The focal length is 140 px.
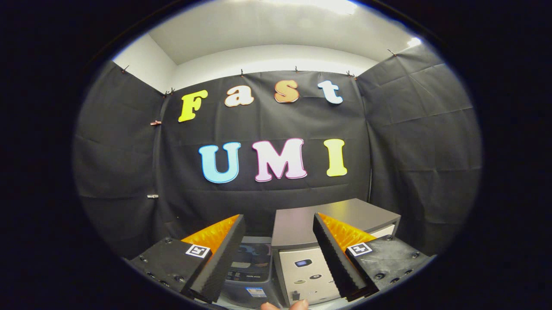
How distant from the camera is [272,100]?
998 mm

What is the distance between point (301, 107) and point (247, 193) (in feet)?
2.715

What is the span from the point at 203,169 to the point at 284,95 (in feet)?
2.958

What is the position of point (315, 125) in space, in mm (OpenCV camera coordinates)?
(261, -300, 978)

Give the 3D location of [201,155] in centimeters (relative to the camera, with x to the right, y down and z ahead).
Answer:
(-58.4, -4.4, 93.8)

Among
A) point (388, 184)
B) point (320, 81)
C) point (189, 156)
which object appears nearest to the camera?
point (388, 184)

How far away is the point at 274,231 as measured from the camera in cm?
35.5

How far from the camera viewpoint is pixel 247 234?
89.6 centimetres

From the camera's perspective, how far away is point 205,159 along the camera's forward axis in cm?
93.3

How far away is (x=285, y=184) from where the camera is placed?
0.940 meters

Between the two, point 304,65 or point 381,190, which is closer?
point 381,190

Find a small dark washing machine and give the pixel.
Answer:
(249, 269)

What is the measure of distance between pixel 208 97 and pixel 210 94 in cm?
3.8

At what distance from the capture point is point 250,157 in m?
0.952

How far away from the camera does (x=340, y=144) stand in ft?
3.155

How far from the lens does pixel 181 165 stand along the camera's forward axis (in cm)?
92.2

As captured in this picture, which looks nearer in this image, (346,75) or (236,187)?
(236,187)

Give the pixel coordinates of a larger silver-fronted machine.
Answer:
(302,269)

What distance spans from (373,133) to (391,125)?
19.7 cm
